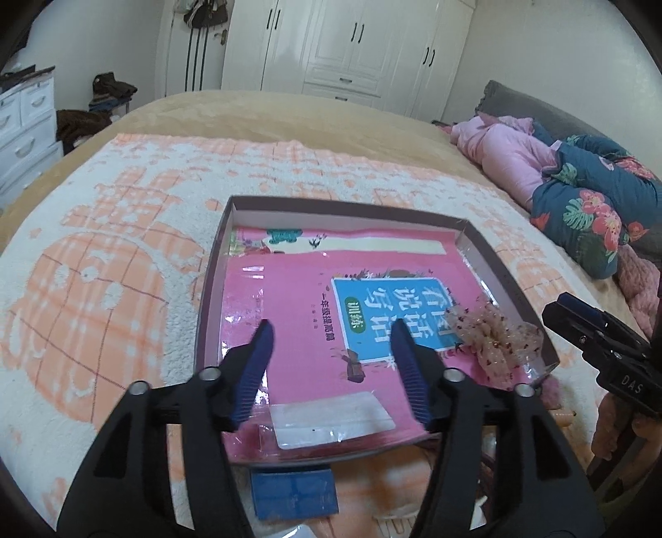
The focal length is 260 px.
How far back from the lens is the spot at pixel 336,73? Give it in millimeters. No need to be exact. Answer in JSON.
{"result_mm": 1967}
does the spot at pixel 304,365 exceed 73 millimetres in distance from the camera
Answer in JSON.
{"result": true}
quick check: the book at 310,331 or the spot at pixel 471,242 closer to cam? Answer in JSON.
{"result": "book at 310,331"}
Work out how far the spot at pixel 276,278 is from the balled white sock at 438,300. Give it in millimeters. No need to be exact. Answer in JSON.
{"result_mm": null}
